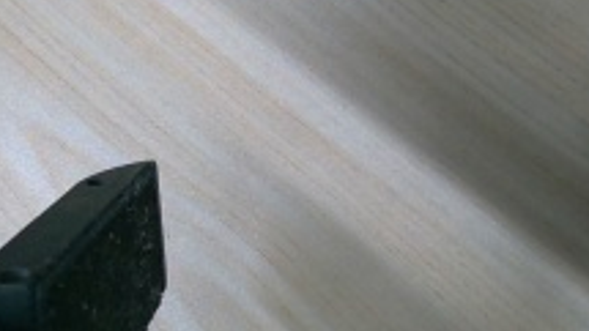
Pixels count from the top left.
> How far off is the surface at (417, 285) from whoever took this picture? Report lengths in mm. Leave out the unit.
121
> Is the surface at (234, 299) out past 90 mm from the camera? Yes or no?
Yes
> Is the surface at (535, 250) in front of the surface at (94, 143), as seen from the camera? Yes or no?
Yes
